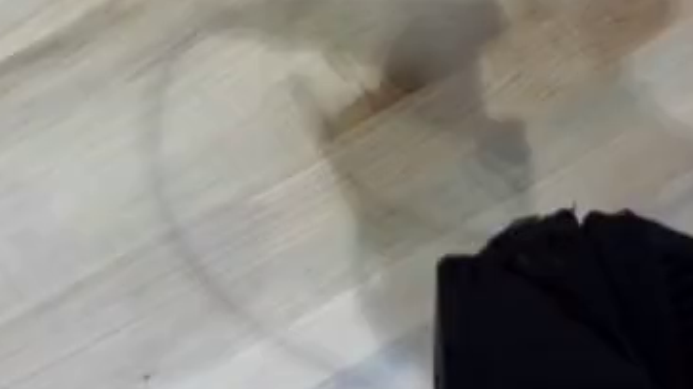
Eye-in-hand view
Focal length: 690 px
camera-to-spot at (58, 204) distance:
18 inches.
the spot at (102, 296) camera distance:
18 inches.
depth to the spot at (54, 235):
18 inches.
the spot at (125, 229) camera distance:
18 inches.
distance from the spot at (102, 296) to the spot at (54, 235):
2 inches.
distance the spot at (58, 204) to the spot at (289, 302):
6 inches.
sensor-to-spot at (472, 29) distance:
17 inches.
